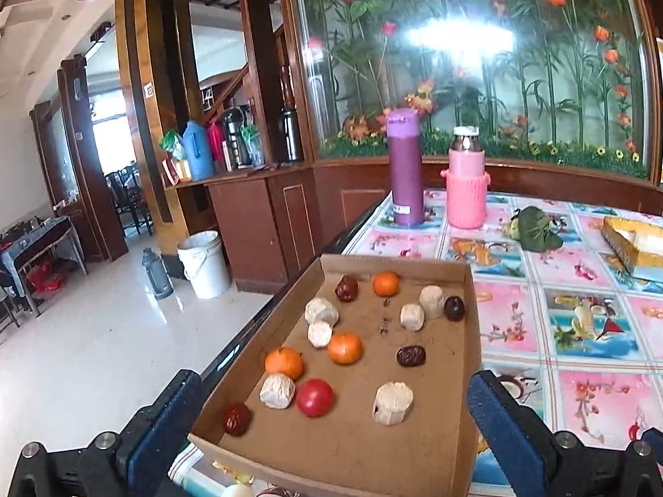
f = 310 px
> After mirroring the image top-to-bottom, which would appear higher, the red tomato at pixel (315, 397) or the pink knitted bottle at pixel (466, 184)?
The red tomato
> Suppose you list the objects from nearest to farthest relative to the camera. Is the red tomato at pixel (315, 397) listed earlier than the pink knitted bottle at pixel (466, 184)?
Yes
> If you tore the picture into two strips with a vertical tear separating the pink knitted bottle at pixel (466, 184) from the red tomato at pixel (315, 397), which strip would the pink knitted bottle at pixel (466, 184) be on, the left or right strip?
Right
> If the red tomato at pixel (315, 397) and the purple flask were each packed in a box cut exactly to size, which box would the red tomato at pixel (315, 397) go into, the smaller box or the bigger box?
The smaller box
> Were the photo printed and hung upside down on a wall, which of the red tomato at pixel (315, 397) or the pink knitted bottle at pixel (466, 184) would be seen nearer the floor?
The pink knitted bottle
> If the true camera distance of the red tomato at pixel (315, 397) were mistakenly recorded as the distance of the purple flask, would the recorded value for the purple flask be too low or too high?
Too low
